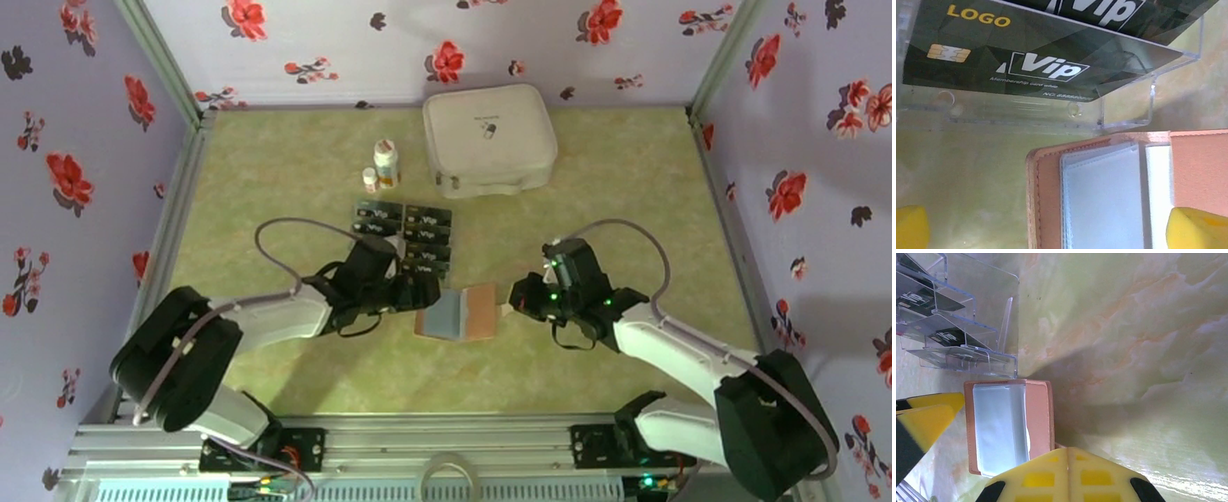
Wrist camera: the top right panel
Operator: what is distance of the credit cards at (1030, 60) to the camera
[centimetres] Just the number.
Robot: 9.3
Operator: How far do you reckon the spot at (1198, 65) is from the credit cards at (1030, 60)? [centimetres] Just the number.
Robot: 15.4
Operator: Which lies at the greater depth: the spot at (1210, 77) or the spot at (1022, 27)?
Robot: spot at (1210, 77)
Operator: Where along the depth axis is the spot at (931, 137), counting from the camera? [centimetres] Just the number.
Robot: 10.7
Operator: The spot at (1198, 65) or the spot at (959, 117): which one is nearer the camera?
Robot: spot at (959, 117)
